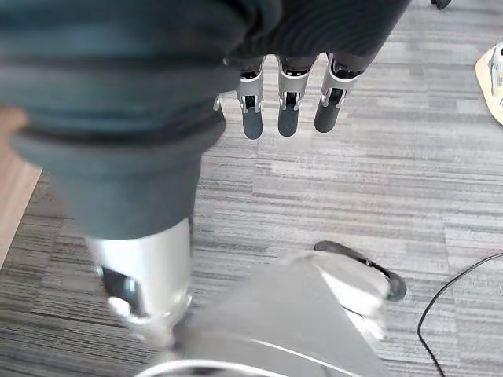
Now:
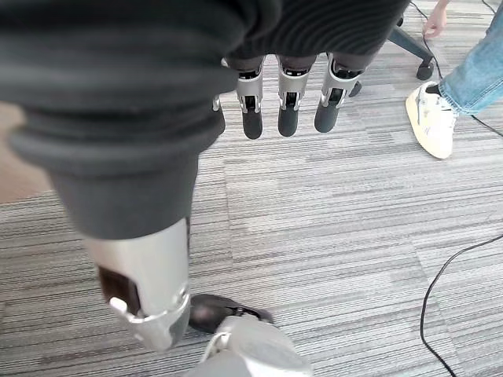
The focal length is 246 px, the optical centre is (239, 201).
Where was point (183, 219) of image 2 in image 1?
on the gripper
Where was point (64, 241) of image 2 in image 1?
hidden
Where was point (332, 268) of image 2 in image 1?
[345, 222]
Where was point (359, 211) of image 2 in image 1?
[391, 176]
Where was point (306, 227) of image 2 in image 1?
[329, 180]
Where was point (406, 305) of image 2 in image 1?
[415, 274]
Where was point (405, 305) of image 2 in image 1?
[414, 275]
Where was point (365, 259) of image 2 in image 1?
[383, 223]
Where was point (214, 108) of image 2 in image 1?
on the gripper
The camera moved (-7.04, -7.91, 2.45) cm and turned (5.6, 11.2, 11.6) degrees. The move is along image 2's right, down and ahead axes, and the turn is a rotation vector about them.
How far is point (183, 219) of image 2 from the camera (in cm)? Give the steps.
Match in image 1: it moves with the camera, so can't triangulate
Depth by eye ≈ 7.2 cm
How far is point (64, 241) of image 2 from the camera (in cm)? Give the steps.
Match in image 1: hidden, so can't triangulate
Depth by eye ≈ 52.6 cm
